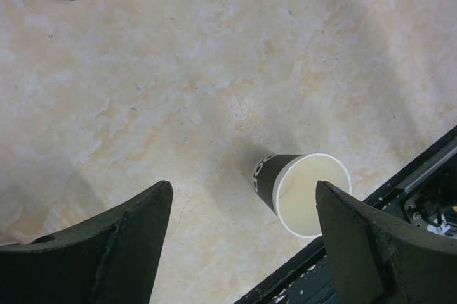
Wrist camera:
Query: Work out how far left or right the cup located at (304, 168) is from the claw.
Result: Right by 7.7 centimeters.
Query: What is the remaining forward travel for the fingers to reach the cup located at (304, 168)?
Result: ~12.5 centimeters.
